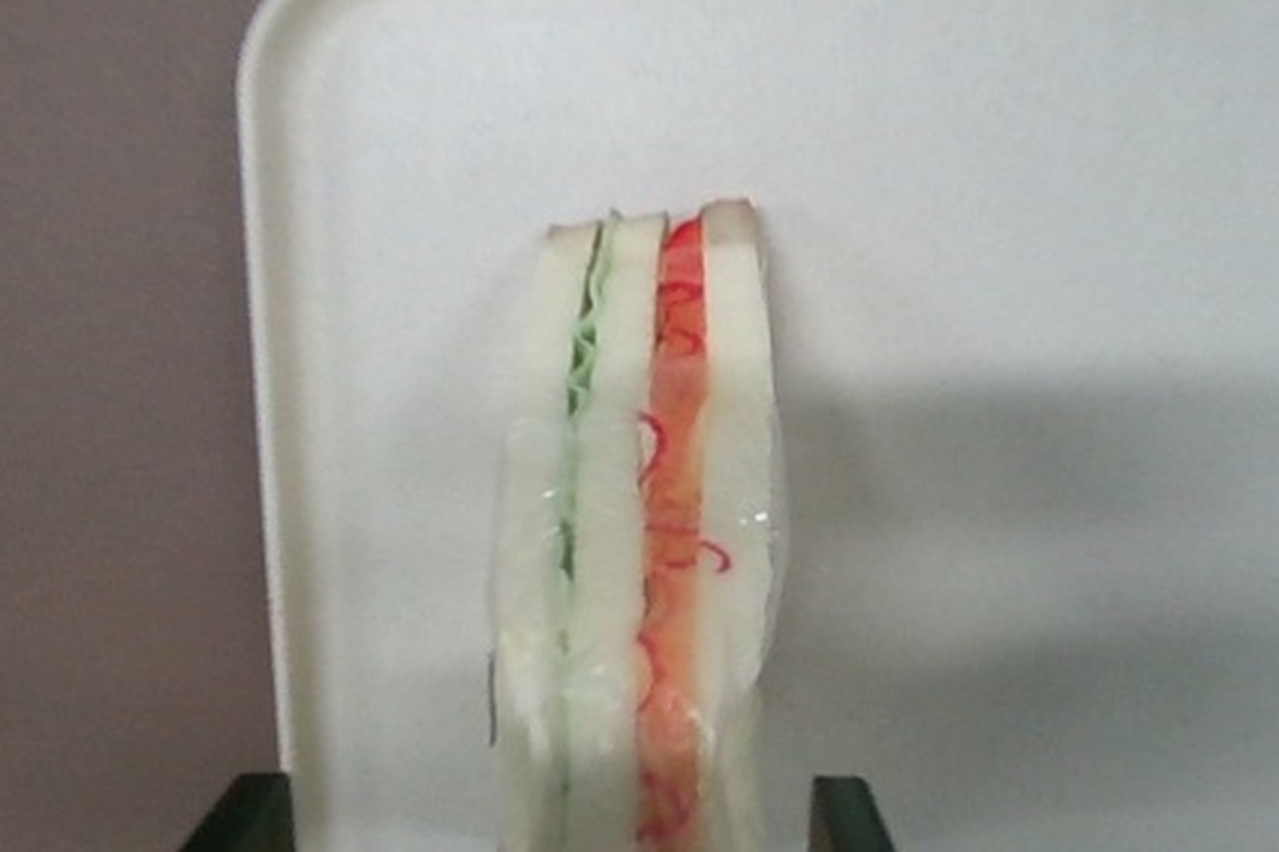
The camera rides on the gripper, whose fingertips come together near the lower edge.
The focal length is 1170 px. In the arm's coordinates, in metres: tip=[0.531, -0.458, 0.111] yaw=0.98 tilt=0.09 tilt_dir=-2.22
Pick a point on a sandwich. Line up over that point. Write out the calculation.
Sandwich: at (642, 579)
Going straight down, the gripper lands at: (578, 758)
Gap right in the image ≈ 0.008 m
Gap up in the image ≈ 0.022 m
Image right, in the arm's axes = (cos(yaw), sin(yaw)) = (cos(0.98), sin(0.98)) = (0.557, 0.830)
Image up, in the arm's axes = (-sin(yaw), cos(yaw)) = (-0.830, 0.557)
Move = gap right × image right + gap up × image up = 0.008 × (0.557, 0.830) + 0.022 × (-0.830, 0.557) = (-0.014, 0.019) m
Goal = tip + move = (0.531, -0.458) + (-0.014, 0.019) = (0.517, -0.439) m
Distance to move = √((-0.014)² + 0.019²) = 0.024 m
Lined up before the move (within 0.02 m)? 0.024 ≥ 0.02, so no
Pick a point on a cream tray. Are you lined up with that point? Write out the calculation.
Cream tray: at (1181, 459)
Going straight down, the gripper lands at: (578, 758)
Gap right in the image ≈ 0.121 m
Gap up in the image ≈ 0.031 m
Image right, in the arm's axes = (cos(yaw), sin(yaw)) = (cos(0.98), sin(0.98)) = (0.557, 0.830)
Image up, in the arm's axes = (-sin(yaw), cos(yaw)) = (-0.830, 0.557)
Move = gap right × image right + gap up × image up = 0.121 × (0.557, 0.830) + 0.031 × (-0.830, 0.557) = (0.042, 0.118) m
Goal = tip + move = (0.531, -0.458) + (0.042, 0.118) = (0.573, -0.340) m
Distance to move = √(0.042² + 0.118²) = 0.125 m
Lined up (within 0.02 m)? 0.125 ≥ 0.02, so no
